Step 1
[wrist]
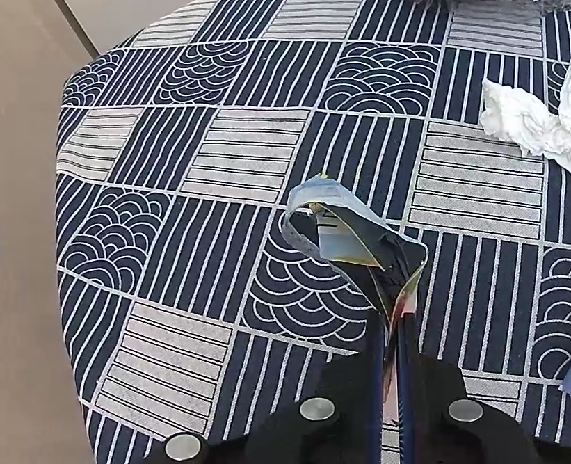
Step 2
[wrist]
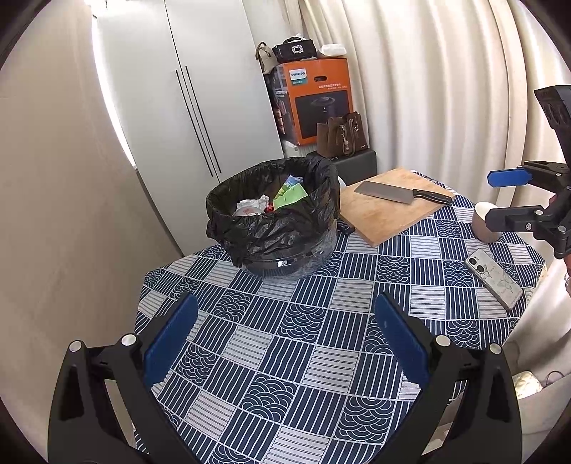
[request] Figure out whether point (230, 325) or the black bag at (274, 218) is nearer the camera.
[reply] Of point (230, 325) and the black bag at (274, 218), the one nearer the lens is the black bag at (274, 218).
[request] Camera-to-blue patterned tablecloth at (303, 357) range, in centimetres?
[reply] The image puts the blue patterned tablecloth at (303, 357) at a depth of 31.3 centimeters.
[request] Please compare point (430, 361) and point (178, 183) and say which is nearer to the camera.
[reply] Looking at point (430, 361) and point (178, 183), the camera sits closer to point (430, 361).
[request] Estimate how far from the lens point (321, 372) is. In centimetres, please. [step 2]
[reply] Along the camera's viewing axis, point (321, 372) is 28.5 centimeters out.
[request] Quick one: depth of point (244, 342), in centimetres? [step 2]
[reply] The distance between the lens and point (244, 342) is 35.4 centimeters.
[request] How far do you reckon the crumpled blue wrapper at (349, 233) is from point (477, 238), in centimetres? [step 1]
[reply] The 3D distance between the crumpled blue wrapper at (349, 233) and point (477, 238) comes to 11.1 centimeters.
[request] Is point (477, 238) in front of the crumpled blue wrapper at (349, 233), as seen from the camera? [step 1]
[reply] no
